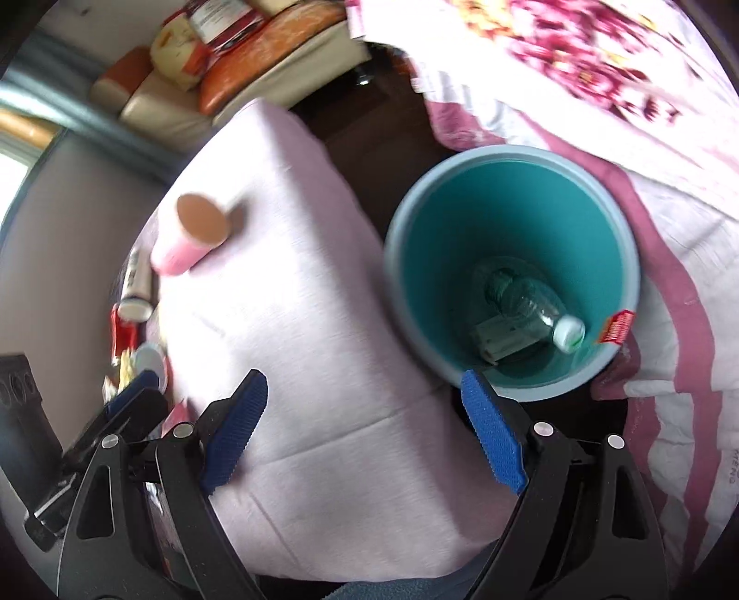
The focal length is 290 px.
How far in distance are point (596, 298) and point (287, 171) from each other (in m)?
0.353

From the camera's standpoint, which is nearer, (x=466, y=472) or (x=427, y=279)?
(x=466, y=472)

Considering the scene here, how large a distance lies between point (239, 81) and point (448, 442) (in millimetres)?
1139

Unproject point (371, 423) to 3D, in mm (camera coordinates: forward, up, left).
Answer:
(174, -82, -5)

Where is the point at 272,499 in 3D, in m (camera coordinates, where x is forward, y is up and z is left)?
(0.193, -0.176, 0.080)

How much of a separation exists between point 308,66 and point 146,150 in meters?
0.681

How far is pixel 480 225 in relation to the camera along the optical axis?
0.328 metres

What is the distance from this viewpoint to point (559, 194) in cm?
22.8

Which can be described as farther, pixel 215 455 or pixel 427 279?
pixel 427 279

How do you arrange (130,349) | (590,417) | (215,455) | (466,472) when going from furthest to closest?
(590,417) → (130,349) → (466,472) → (215,455)

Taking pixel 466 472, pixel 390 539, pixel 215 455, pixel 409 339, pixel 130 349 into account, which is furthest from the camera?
pixel 130 349

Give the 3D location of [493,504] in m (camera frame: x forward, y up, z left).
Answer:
(0.168, -0.168, -0.104)

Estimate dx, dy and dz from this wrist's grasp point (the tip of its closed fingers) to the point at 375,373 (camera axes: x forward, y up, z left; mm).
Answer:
(53, -13, -6)

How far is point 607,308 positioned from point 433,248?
0.202 meters

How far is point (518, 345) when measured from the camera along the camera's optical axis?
1.214 ft

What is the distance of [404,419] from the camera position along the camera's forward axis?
0.555 feet

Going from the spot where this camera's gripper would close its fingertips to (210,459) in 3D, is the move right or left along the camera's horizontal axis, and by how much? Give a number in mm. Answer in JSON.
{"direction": "left", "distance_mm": 45}

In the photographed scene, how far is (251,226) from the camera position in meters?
0.267

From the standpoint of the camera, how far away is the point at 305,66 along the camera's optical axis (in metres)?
0.756

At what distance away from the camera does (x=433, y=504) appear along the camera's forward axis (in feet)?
0.476

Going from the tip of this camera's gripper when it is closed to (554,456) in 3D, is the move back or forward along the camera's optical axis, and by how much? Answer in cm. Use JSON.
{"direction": "back", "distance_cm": 7.2}

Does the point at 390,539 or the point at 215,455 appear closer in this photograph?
the point at 215,455

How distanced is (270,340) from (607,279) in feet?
1.044

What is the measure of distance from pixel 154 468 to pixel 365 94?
128.4cm

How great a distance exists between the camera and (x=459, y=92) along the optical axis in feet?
1.238

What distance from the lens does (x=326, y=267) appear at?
0.217m

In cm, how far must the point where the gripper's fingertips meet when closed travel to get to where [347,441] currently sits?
8.0
